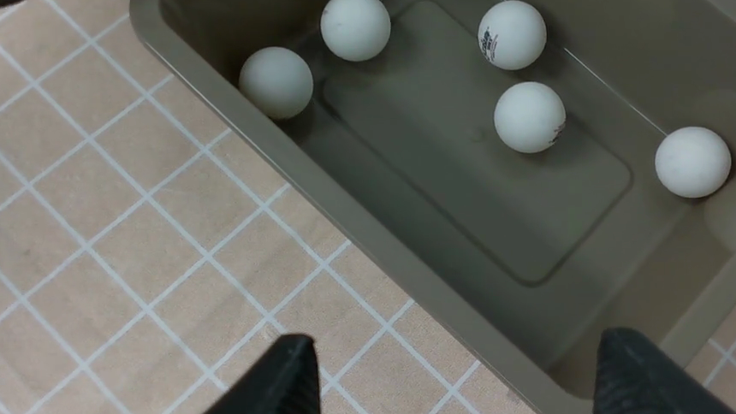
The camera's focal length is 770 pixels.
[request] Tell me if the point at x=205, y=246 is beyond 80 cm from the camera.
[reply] No.
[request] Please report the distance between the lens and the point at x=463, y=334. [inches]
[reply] Depth: 12.5 in.
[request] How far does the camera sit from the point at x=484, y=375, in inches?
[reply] Approximately 15.9 in.
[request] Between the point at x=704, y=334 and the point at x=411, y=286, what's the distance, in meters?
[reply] About 0.125 m apart.
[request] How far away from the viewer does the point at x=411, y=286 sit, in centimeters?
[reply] Somewhere near 32.5 cm.
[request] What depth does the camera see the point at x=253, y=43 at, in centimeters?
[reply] It's about 45.4 cm away.
